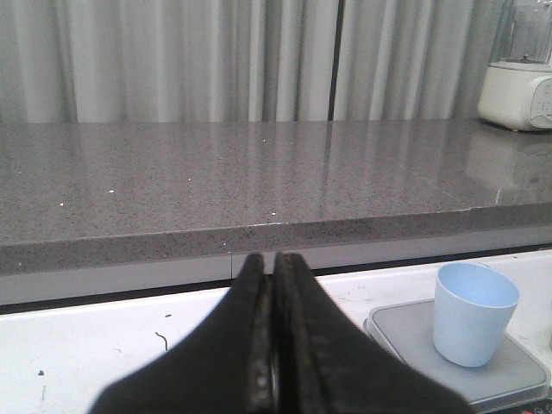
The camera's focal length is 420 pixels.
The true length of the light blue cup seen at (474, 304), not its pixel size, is 10.3 cm.
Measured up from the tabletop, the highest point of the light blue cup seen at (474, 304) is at 12.3 cm.
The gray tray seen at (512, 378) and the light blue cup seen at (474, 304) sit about 10.0 cm from each other.
